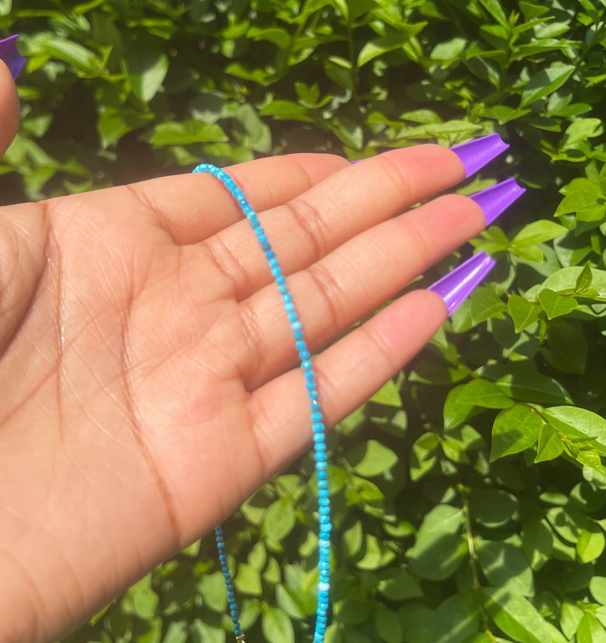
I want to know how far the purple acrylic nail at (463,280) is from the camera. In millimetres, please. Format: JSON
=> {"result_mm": 215}
